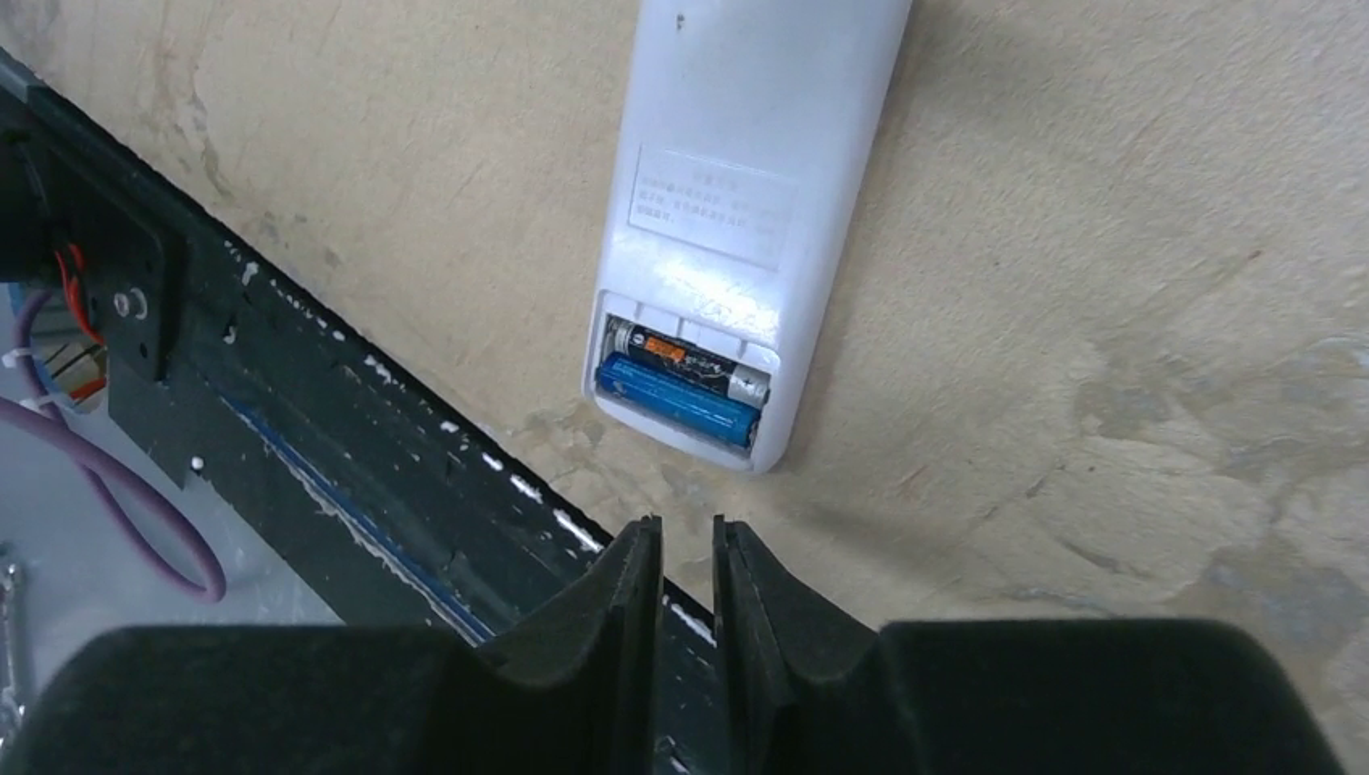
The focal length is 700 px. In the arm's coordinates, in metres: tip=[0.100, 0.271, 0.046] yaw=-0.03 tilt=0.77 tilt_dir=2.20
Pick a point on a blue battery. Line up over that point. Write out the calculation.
Blue battery: at (715, 415)
Where the gripper would land: (760, 473)
Error right in the picture ≈ -0.006 m
Error up in the picture ≈ 0.018 m
Picture right, in the arm's axes = (cos(yaw), sin(yaw)) = (cos(-0.03), sin(-0.03)) = (1.000, -0.030)
Picture up, in the arm's axes = (-sin(yaw), cos(yaw)) = (0.030, 1.000)
Move = error right · picture right + error up · picture up = -0.006 · (1.000, -0.030) + 0.018 · (0.030, 1.000) = (-0.005, 0.018) m
Goal = tip + move = (0.100, 0.271) + (-0.005, 0.018) = (0.095, 0.289) m
Length of the move = √((-0.005)² + 0.018²) = 0.019 m
Lined up before the move (within 0.02 m)? 0.019 < 0.02, so yes
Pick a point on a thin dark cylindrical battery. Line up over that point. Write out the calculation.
Thin dark cylindrical battery: at (706, 370)
Where the gripper would land: (760, 473)
Error right in the picture ≈ -0.008 m
Error up in the picture ≈ 0.028 m
Picture right, in the arm's axes = (cos(yaw), sin(yaw)) = (cos(-0.03), sin(-0.03)) = (1.000, -0.030)
Picture up, in the arm's axes = (-sin(yaw), cos(yaw)) = (0.030, 1.000)
Move = error right · picture right + error up · picture up = -0.008 · (1.000, -0.030) + 0.028 · (0.030, 1.000) = (-0.007, 0.028) m
Goal = tip + move = (0.100, 0.271) + (-0.007, 0.028) = (0.093, 0.299) m
Length of the move = √((-0.007)² + 0.028²) = 0.029 m
Lined up before the move (within 0.02 m)? 0.029 ≥ 0.02, so no
